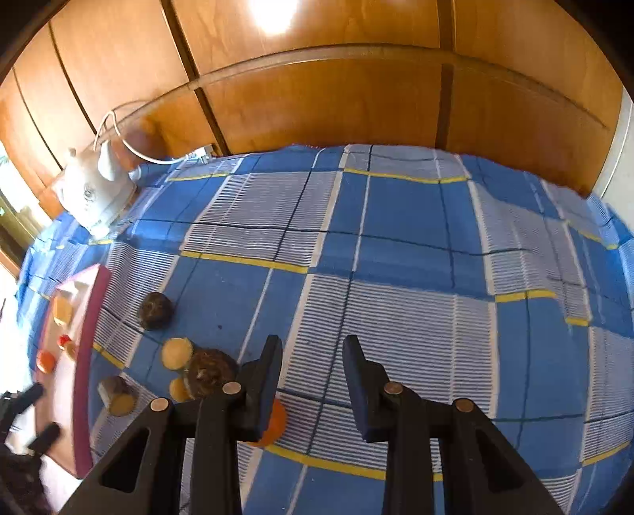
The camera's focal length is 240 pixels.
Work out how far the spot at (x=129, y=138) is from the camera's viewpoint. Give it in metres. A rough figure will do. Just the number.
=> 0.38
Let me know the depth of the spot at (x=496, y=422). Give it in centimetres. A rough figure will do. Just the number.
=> 12
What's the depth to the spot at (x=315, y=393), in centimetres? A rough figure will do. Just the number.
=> 17
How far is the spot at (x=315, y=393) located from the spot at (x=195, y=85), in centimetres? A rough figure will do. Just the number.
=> 48
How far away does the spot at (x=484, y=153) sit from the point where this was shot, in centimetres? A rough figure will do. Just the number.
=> 28
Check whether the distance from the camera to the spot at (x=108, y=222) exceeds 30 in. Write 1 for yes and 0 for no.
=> 0
